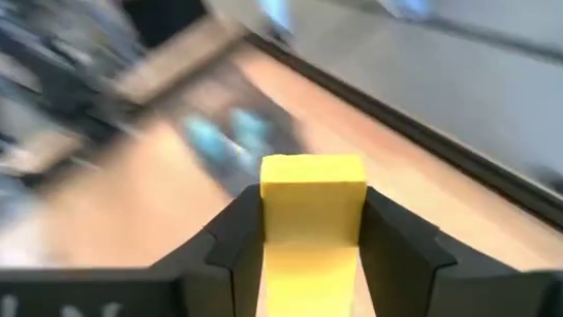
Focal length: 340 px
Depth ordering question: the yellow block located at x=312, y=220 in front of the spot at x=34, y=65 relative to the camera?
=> yes
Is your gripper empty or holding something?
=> Holding something.
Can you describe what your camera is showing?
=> Your black gripper fingers are around a yellow block in the foreground, with a blurry, tilted view of a light brown surface, some pale blue items and a grey area behind it.
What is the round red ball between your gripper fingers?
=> It's a yellow block, not a red ball.
